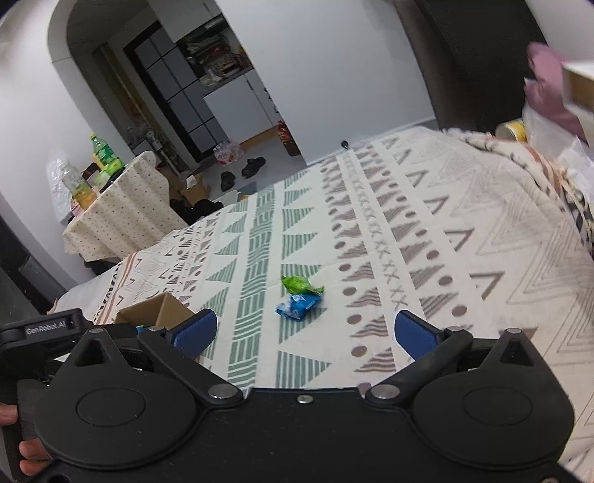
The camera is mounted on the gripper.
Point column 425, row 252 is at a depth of 34.2 cm.
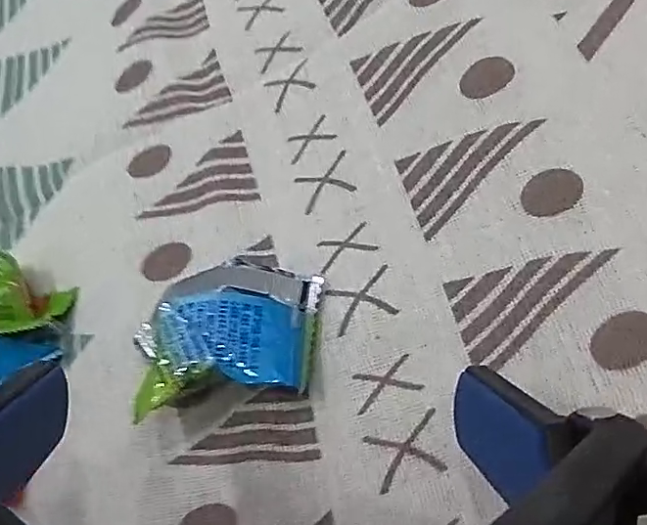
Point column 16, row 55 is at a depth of 34.2 cm.
